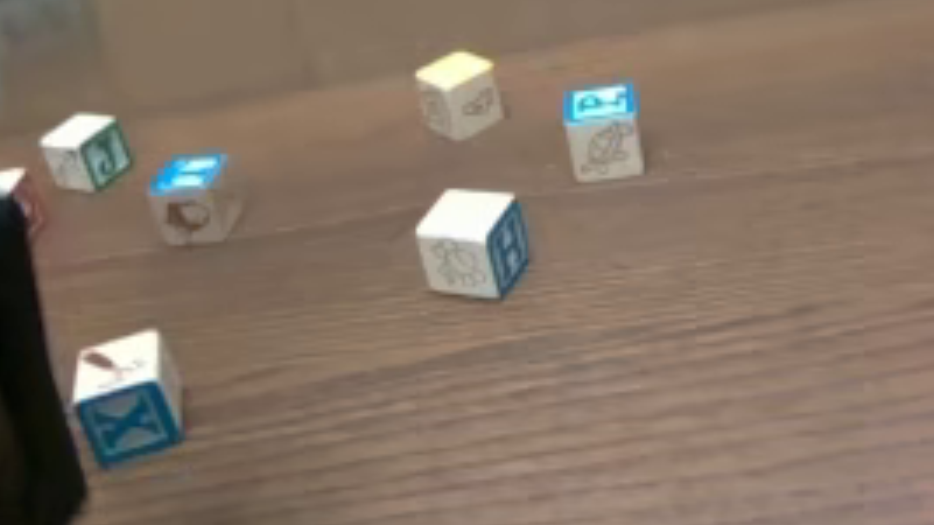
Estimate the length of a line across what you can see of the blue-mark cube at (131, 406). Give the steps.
Physical span ≈ 4.0 cm
Opposite edges: (111, 344), (147, 454)
Span in pixels = sqrt((147 - 111)^2 + (454 - 344)^2) = 116 px
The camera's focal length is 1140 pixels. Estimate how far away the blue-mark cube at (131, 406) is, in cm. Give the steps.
Distance = focal length * physical span / span in pixels = 1140 * 4.0 / 116 = 39.3 cm
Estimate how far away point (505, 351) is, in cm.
40.5
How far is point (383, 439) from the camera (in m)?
0.38
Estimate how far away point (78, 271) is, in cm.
52.7
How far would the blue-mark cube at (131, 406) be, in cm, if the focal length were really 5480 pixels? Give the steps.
Distance = focal length * physical span / span in pixels = 5480 * 4.0 / 116 = 189.0 cm
